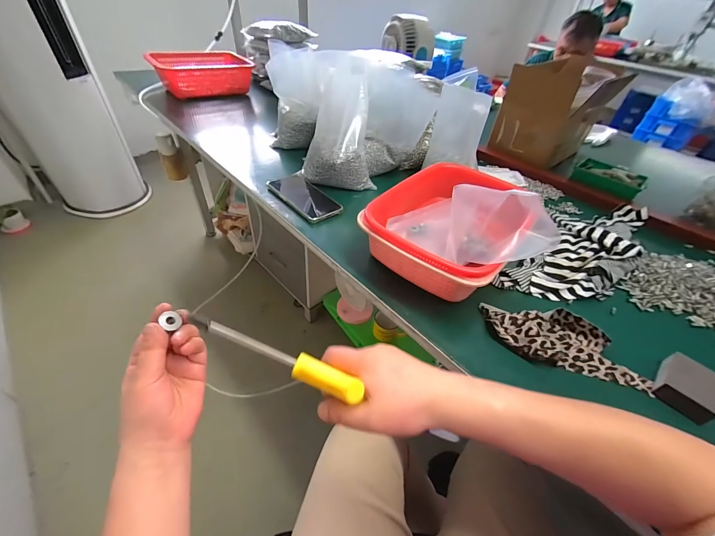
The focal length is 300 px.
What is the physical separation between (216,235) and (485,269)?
4.900 feet

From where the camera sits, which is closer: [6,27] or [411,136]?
[411,136]

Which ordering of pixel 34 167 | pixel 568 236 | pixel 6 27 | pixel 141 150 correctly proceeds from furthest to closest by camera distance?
pixel 141 150 > pixel 34 167 > pixel 6 27 > pixel 568 236

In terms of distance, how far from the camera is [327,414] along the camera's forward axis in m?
0.259

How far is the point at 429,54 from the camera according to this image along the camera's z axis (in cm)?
112.7

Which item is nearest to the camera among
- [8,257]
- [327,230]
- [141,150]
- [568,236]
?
[568,236]

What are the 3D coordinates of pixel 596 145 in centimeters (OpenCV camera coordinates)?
(78.6, -40.3, 100.2)

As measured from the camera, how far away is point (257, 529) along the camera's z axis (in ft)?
2.821

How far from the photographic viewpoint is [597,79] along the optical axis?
89.0 centimetres

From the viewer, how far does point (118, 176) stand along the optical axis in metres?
1.594

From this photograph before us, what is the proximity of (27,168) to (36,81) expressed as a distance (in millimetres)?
532

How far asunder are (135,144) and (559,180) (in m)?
2.206

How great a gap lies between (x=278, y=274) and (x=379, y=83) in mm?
815

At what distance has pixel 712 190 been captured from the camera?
2.174ft

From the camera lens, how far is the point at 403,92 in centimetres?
68.8

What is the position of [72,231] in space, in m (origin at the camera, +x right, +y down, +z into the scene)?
(-1.449, -0.187, 1.549)

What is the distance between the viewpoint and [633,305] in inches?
18.86

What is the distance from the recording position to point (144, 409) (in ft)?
0.843

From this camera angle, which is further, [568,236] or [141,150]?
[141,150]

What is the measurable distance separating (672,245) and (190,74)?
1437mm

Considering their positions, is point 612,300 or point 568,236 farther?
point 568,236

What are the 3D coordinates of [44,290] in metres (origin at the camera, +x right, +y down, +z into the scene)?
(-1.445, 0.103, 1.407)

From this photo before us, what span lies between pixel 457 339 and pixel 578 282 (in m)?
0.249
